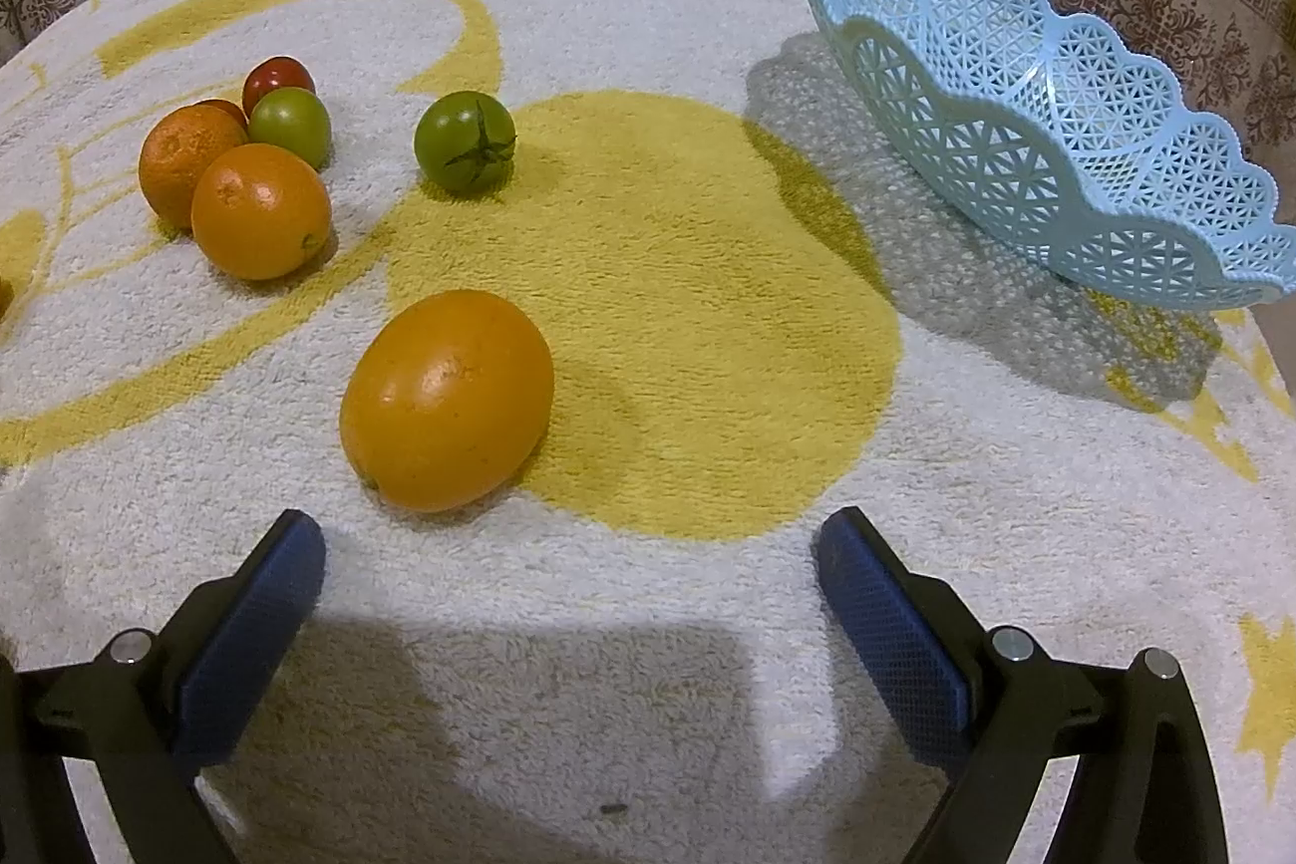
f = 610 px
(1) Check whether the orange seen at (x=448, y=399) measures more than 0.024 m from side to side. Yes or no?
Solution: Yes
